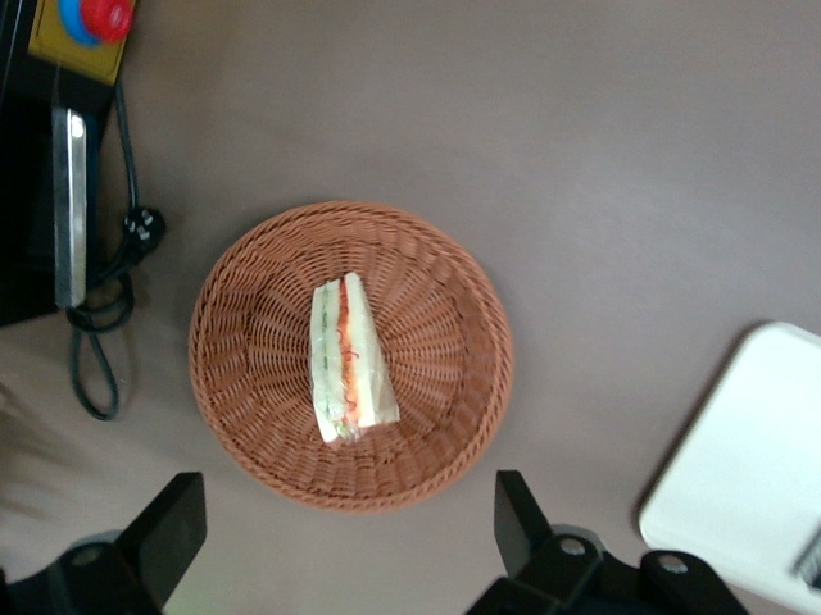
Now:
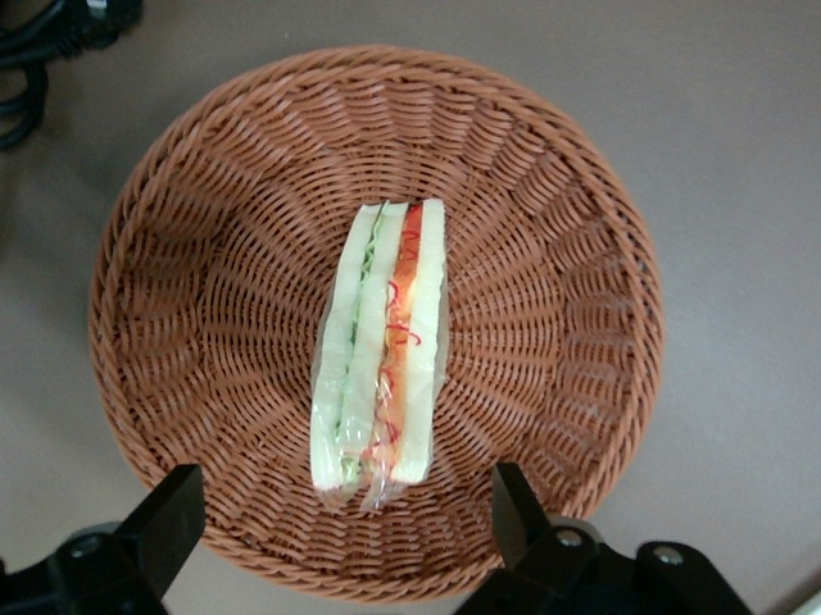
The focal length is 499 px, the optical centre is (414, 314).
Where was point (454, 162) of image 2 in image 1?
[360, 244]
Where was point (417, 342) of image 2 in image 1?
[357, 357]
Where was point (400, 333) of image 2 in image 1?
[347, 355]
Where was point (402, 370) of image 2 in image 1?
[351, 374]
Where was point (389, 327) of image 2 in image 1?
[342, 353]
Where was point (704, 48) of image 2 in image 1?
[478, 124]
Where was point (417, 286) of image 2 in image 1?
[350, 327]
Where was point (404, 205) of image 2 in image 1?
[337, 280]
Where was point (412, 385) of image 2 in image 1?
[358, 379]
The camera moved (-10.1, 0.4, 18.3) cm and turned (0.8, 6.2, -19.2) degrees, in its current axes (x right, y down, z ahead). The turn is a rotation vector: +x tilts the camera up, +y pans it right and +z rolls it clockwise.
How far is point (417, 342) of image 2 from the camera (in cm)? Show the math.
Same point in image 1: (357, 357)
Lens distortion: small
Corrected for the turn = (357, 357) rotated by (-0.8, -6.2, 19.2) degrees = (290, 334)
Disparity in x = 290 - 417 = -127 px
Pixels from centre = 290 - 414 = -124 px
Depth = (focal length * move right - pixels from centre * move ahead) / disparity = (499 * (-10.1) - (-124) * 18.3) / (-127) = (-5039.9 - (-2269.2)) / (-127) = -2770.7 / (-127) = 21.8 cm
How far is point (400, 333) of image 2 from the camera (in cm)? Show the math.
Same point in image 1: (347, 355)
Lens distortion: small
Corrected for the turn = (347, 355) rotated by (-0.8, -6.2, 19.2) degrees = (281, 329)
Disparity in x = 281 - 400 = -119 px
Pixels from centre = 281 - 414 = -133 px
Depth = (focal length * move right - pixels from centre * move ahead) / disparity = (499 * (-10.1) - (-133) * 18.3) / (-119) = (-5039.9 - (-2433.9)) / (-119) = -2606 / (-119) = 21.9 cm
